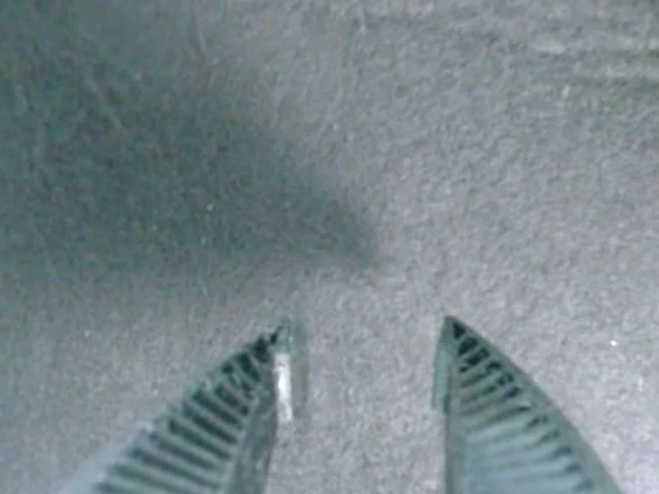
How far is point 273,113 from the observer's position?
153 mm

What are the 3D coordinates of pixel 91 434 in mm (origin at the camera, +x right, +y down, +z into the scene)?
(-59, 46, 160)

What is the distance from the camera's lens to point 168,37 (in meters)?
0.152

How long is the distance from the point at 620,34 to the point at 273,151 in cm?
8.8

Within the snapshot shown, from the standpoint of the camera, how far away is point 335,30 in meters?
0.151

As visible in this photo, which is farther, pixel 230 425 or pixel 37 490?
pixel 37 490

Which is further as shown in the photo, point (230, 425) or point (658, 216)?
point (658, 216)

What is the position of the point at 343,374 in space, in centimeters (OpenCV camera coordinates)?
(0.4, 3.2, 15.8)

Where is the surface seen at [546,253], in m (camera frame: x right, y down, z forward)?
(0.054, 0.002, 0.155)

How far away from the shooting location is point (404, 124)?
15.3cm

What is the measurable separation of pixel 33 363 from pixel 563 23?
15.2cm

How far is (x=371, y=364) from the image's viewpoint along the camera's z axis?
158mm

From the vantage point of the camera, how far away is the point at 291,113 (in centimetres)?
15.3

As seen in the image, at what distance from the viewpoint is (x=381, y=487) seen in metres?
0.161

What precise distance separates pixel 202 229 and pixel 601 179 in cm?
9.8

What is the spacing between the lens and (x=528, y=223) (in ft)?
0.507

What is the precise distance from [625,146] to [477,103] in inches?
1.49

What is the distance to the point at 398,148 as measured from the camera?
0.153 metres

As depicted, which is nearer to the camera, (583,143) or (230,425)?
(230,425)

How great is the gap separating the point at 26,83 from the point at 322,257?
0.265ft

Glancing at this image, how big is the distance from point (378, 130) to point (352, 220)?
0.023 meters
